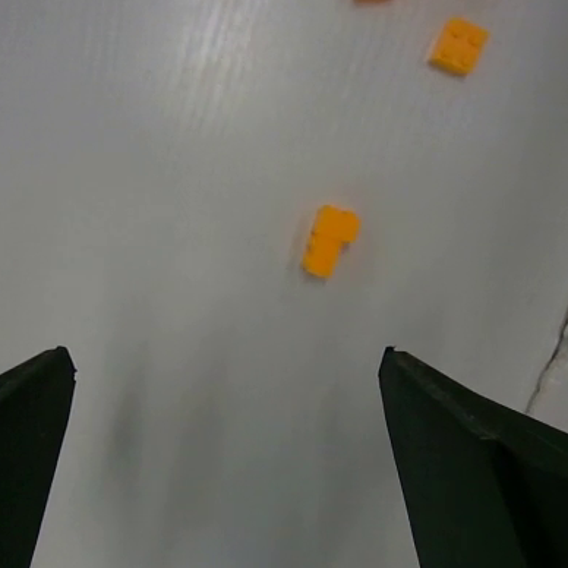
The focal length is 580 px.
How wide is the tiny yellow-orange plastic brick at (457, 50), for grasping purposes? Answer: About 17 millimeters across.
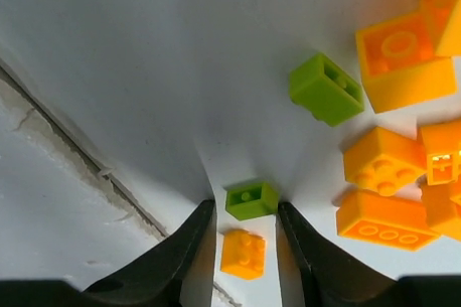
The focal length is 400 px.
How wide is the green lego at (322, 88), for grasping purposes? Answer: About 12 millimeters across.
